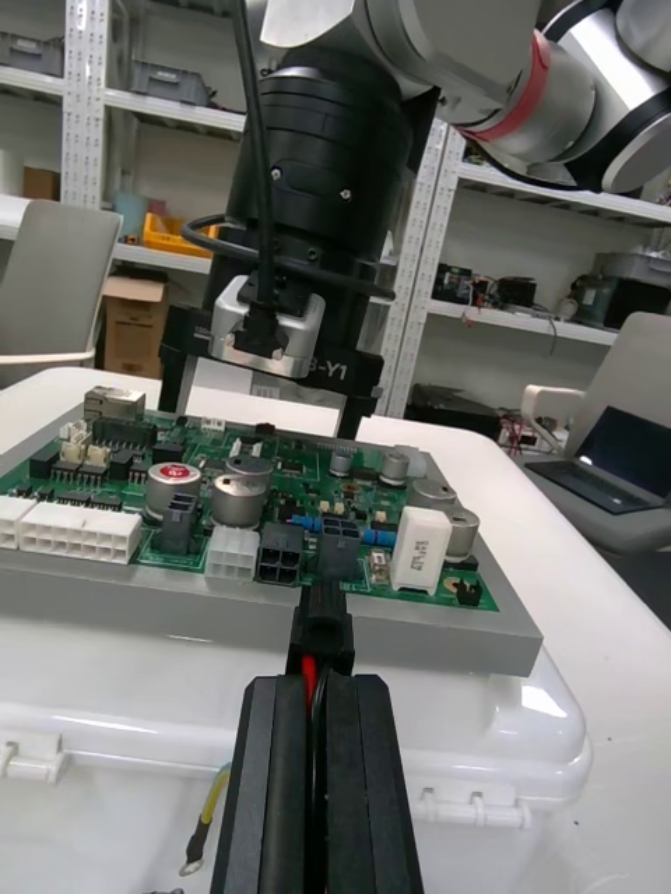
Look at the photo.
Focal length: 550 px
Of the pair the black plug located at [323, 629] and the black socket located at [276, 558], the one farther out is the black socket.
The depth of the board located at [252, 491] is 0.19 meters.
